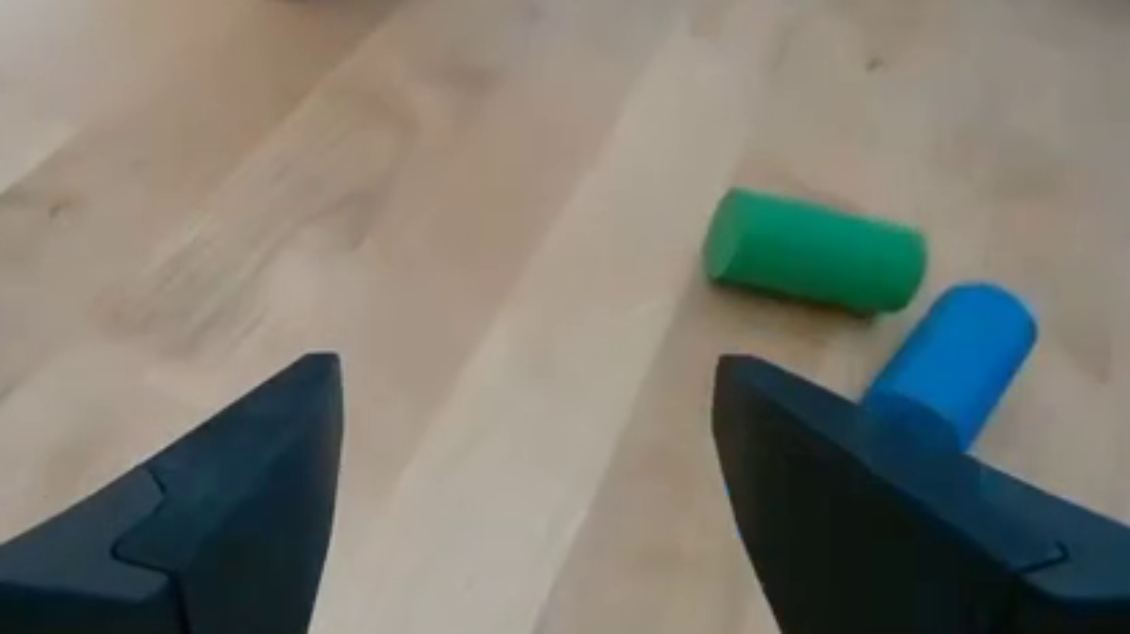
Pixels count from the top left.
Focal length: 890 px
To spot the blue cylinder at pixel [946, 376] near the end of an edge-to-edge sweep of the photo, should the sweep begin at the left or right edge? Left.
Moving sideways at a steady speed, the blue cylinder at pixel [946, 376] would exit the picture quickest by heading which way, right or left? Right.
